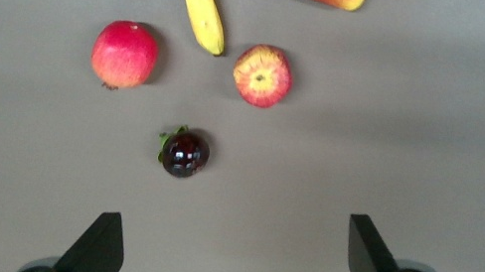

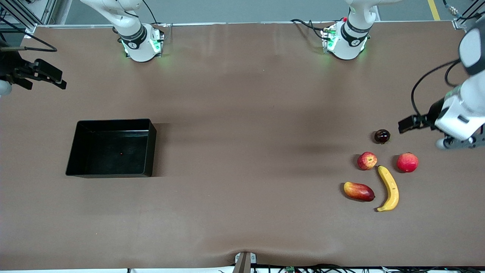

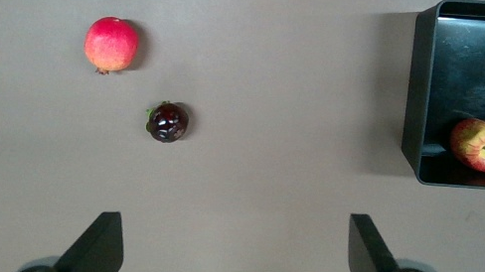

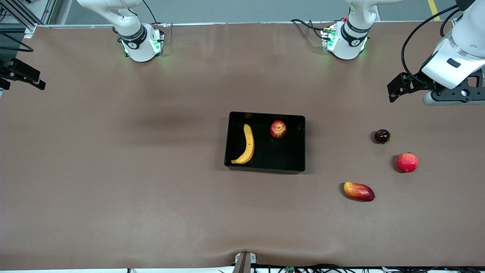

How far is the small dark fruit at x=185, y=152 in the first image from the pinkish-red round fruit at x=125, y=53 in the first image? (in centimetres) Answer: Just about 13.9 cm.
